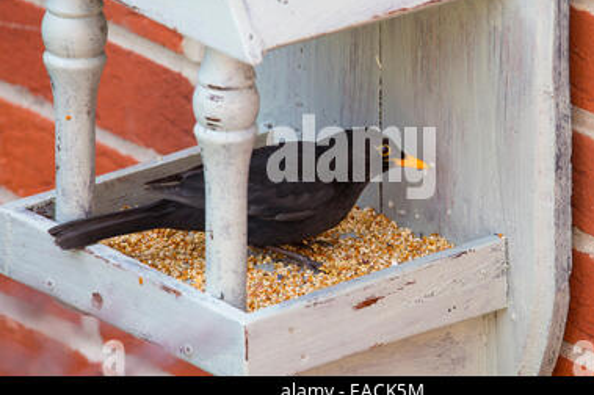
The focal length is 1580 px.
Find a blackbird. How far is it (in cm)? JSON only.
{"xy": [265, 195], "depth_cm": 101.8}
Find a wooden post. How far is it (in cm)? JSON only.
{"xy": [224, 171], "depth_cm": 89.1}
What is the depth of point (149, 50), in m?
1.175
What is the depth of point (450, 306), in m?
0.976
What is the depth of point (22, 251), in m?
1.026
